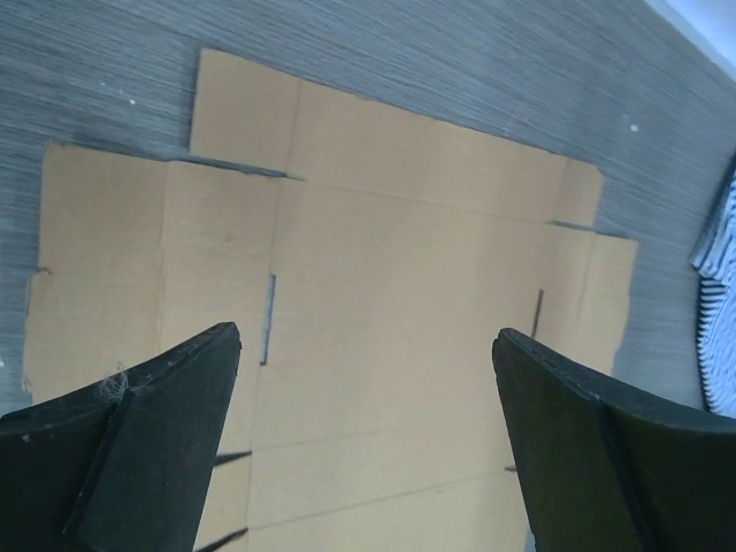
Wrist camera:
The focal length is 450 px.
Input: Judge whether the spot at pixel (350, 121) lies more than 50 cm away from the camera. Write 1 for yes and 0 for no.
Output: 0
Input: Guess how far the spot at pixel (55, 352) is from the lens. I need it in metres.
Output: The depth is 0.233 m.
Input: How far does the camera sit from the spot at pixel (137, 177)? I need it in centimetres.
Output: Close to 23.7 cm.
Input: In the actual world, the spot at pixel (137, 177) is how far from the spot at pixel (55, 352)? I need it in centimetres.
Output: roughly 10.1 cm
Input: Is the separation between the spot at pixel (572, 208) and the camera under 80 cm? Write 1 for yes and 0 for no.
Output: 1
